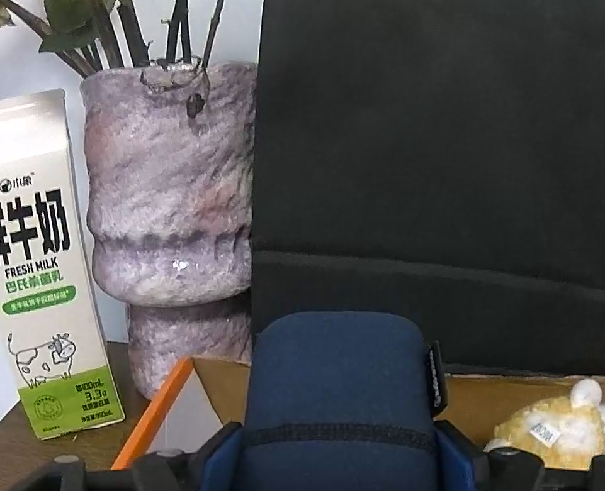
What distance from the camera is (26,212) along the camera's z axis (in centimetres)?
24.7

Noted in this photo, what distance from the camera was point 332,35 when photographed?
0.239m

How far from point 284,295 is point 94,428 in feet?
0.576

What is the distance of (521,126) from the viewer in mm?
228

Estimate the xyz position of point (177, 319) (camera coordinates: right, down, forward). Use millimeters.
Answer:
(-83, 47, 301)

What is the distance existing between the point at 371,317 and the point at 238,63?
0.171 meters

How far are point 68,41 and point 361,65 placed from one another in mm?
179

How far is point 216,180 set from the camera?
0.271 m

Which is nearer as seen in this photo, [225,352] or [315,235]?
[315,235]

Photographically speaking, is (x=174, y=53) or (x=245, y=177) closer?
(x=174, y=53)

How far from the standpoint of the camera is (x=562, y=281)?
9.55 inches

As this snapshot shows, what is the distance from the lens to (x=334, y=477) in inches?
4.44

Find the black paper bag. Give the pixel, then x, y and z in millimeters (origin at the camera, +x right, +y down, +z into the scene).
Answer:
(468, 147), at (88, -55, 239)

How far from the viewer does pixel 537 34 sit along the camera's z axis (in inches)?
8.32

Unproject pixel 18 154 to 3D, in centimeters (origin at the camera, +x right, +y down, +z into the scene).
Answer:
(-16.8, -5.9, 23.9)

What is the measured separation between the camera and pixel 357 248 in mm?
269

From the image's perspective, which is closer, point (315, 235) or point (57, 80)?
point (315, 235)

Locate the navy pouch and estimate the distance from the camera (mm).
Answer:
[335, 399], 135 mm

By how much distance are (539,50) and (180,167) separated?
0.207 metres
